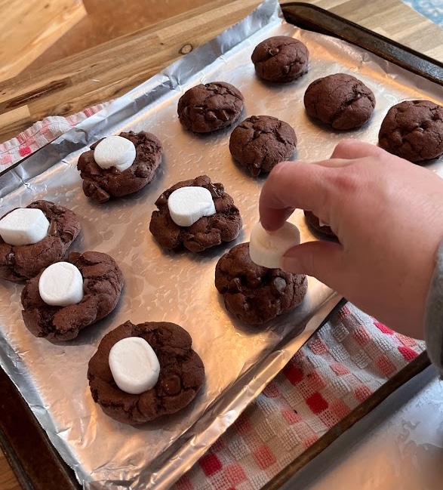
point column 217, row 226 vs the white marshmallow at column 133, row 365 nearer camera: The white marshmallow at column 133, row 365
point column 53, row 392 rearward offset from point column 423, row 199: 12.9 centimeters
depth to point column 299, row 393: 43.5 centimeters
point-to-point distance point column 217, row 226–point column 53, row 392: 14.3 centimeters
